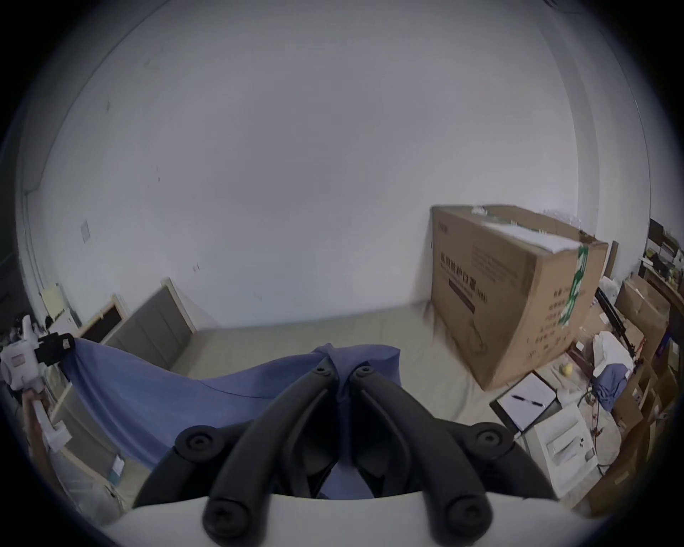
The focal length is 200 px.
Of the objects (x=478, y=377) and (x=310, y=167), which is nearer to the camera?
(x=478, y=377)

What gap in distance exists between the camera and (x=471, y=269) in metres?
0.601

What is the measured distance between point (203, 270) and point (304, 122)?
89.3 centimetres

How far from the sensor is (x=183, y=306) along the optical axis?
3.407 feet

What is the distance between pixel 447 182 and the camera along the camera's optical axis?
0.778 metres

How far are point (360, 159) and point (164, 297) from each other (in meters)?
1.281

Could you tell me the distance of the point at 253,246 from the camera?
90.2 cm

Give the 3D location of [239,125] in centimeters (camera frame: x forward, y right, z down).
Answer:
(65.4, -44.2, -64.5)

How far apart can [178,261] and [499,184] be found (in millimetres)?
1774

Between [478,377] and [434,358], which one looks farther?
[434,358]

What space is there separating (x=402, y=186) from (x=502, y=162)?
1.916ft

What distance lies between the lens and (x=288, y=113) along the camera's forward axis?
2.129 feet

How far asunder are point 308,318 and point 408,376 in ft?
1.982

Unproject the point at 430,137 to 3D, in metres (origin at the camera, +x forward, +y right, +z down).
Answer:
(0.697, 0.383, -0.589)

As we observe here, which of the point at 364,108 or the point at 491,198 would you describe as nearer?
the point at 364,108

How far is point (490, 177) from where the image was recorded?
74.3cm

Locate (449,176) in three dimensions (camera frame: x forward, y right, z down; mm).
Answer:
(765, 484, -442)

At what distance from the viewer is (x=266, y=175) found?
0.767m

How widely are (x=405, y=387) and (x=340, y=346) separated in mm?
336

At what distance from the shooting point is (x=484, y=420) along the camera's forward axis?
0.411m

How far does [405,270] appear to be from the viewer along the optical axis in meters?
0.974
